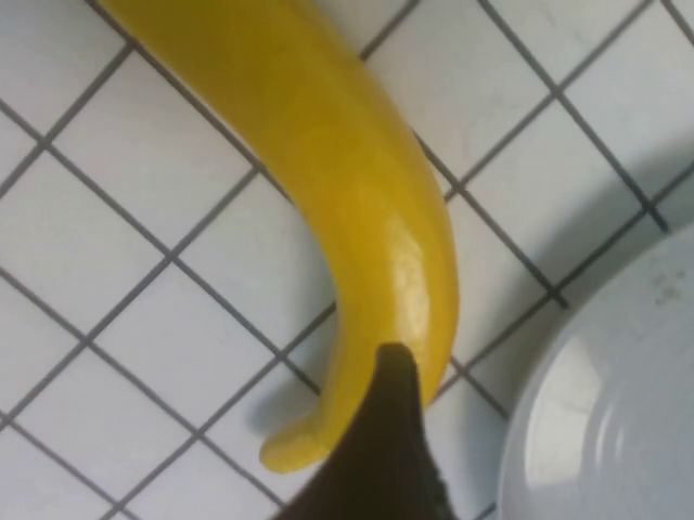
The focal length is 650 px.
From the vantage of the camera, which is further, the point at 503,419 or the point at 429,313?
the point at 503,419

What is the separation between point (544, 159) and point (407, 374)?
11.7 cm

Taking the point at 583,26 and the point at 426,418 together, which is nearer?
the point at 583,26

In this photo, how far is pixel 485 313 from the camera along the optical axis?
211 millimetres

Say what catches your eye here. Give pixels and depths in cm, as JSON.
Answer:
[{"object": "plate", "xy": [607, 412], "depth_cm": 22.4}]

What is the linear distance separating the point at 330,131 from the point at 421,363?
66mm

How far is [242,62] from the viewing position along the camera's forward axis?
5.89 inches

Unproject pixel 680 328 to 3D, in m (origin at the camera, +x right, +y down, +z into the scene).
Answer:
(0.113, 0.020, 0.216)

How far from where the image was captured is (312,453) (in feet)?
0.654

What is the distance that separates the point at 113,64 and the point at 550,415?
17.5 centimetres

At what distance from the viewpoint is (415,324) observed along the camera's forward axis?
16.9 cm

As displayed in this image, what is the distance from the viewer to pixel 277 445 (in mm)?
209

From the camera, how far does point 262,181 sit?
0.194 meters

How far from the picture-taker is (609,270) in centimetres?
21.1

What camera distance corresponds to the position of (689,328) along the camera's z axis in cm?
21.7

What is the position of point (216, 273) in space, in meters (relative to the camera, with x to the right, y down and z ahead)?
(-0.037, 0.002, 0.201)

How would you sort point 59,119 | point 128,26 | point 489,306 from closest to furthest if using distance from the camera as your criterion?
point 128,26 → point 59,119 → point 489,306

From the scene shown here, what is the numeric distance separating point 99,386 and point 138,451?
0.086 ft
